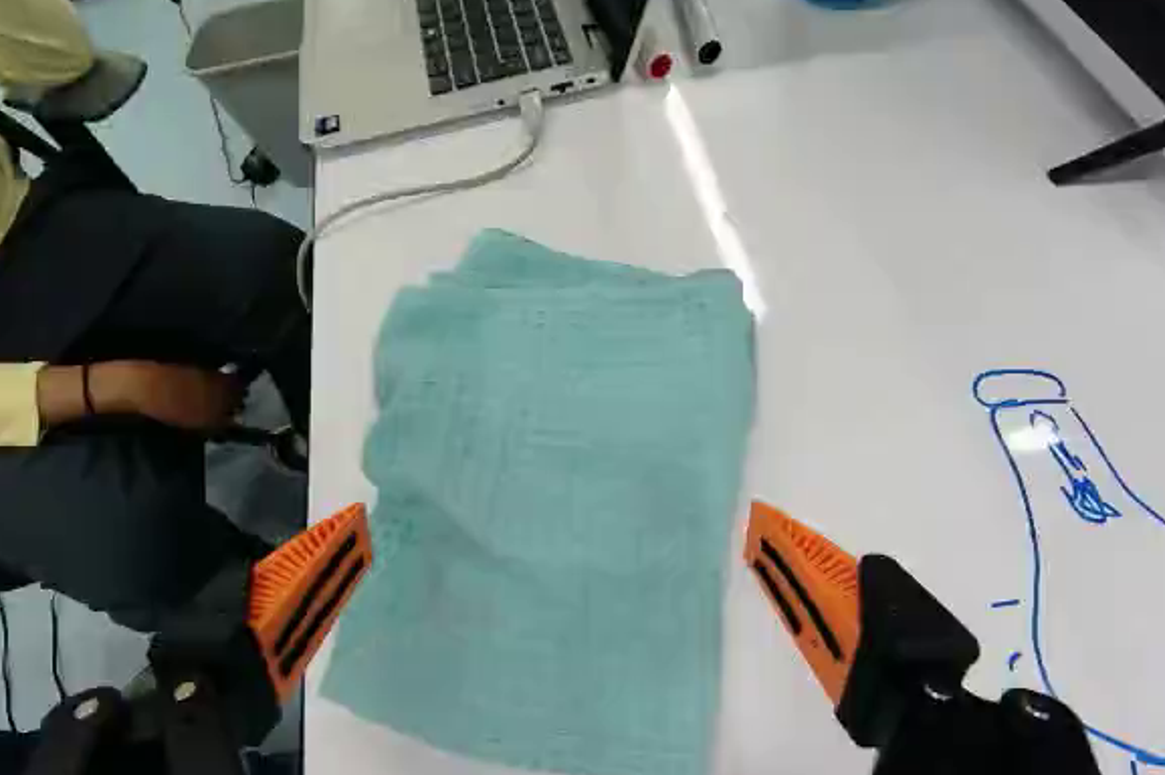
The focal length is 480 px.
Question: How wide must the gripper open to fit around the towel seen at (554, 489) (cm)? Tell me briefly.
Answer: Width-wise, the towel seen at (554, 489) comes in at 16.2 centimeters.

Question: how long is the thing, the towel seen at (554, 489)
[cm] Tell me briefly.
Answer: Measured along its longest side, the towel seen at (554, 489) is about 23.6 centimeters.

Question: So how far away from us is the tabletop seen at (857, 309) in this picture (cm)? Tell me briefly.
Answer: The tabletop seen at (857, 309) sits 25.5 centimeters from the camera.

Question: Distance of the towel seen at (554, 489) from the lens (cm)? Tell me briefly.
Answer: The towel seen at (554, 489) sits 21.4 centimeters from the camera.

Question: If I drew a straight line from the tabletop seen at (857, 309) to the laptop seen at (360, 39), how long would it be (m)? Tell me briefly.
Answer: The distance from the tabletop seen at (857, 309) to the laptop seen at (360, 39) is 0.406 meters.

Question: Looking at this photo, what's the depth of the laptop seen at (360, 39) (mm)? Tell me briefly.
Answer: The laptop seen at (360, 39) is at a depth of 372 millimeters.

